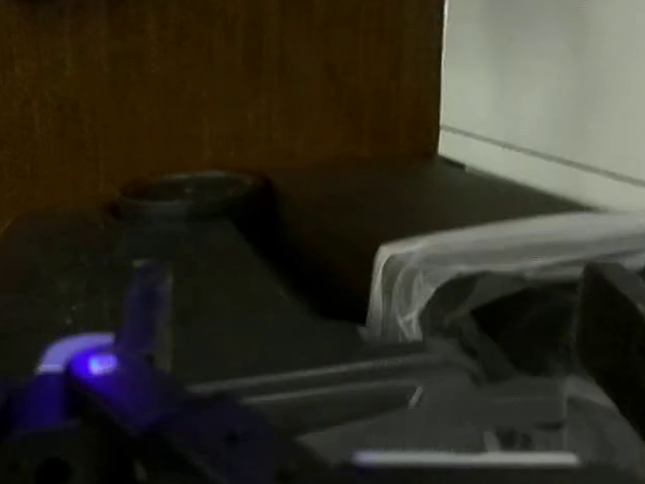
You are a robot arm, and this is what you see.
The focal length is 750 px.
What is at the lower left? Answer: A dark mechanical part lit blue-purple
How far are the spot at x=499, y=293 and pixel x=634, y=230 from each other? Answer: 15.8 centimeters or so.
In terms of distance from the camera, does pixel x=17, y=183 exceed the spot at x=499, y=293? Answer: yes
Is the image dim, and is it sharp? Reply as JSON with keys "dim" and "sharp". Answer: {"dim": true, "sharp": false}
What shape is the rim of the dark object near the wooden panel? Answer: Its rim is round, appearing as an oval from this angle.
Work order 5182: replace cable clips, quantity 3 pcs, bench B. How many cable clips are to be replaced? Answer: The work order calls for 3 pcs of cable clips.
